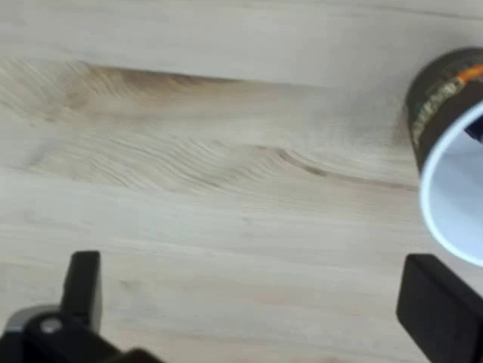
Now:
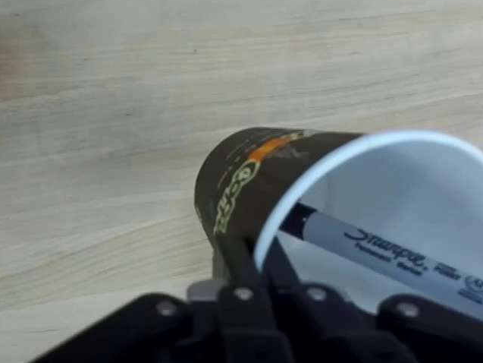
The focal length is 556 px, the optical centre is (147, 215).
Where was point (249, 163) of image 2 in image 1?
moved
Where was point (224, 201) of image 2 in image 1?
moved
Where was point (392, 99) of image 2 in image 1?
out of view
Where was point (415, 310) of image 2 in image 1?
on the gripper
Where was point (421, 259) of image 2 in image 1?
moved
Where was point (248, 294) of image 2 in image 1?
on the gripper
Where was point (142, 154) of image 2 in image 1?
out of view
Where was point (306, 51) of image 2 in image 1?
out of view
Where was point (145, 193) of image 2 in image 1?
out of view
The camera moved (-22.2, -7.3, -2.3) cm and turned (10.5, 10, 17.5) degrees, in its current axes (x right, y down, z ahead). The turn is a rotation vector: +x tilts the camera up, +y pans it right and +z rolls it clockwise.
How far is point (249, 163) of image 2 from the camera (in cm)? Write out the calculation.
Match in image 1: it moved, so can't triangulate
Estimated depth ≈ 18.9 cm
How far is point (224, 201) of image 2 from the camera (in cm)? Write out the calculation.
Match in image 1: it moved, so can't triangulate
Estimated depth ≈ 19.4 cm
